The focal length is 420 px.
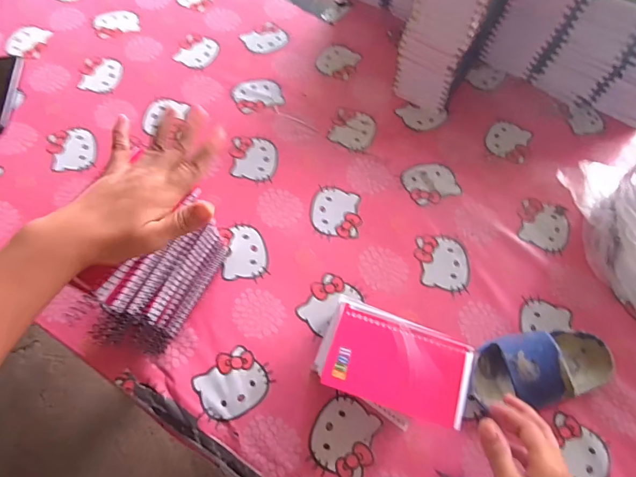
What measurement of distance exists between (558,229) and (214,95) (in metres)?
0.581

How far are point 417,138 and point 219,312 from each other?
41.5 centimetres

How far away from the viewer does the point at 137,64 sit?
730 mm

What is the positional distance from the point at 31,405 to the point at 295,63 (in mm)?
1288

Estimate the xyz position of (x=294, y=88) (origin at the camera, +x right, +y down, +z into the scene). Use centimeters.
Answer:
(-4.0, -25.6, 71.3)

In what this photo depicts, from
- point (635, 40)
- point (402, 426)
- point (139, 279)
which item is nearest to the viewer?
point (139, 279)

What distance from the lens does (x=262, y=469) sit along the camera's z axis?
45.3 cm

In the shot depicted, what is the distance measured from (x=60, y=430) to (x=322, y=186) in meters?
1.216

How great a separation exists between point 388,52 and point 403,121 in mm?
156

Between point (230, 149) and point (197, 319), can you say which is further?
point (230, 149)

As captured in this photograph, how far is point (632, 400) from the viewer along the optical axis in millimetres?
496

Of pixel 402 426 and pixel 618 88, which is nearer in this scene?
pixel 402 426

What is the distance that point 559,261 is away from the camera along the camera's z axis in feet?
1.904

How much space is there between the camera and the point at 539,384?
1.492 feet

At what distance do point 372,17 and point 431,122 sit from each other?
267 millimetres

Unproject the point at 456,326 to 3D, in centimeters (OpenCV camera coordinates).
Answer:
(17.7, 11.2, 52.9)

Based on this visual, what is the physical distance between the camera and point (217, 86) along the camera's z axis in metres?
0.718

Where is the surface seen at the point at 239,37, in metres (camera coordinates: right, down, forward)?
(-0.144, -0.368, 0.763)

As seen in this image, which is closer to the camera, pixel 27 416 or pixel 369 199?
pixel 369 199

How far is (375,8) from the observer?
2.633 ft

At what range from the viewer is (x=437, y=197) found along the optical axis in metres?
0.623

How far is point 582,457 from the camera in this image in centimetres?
46.9

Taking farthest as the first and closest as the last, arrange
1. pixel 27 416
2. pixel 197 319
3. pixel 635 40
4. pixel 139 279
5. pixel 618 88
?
pixel 27 416 → pixel 618 88 → pixel 635 40 → pixel 197 319 → pixel 139 279
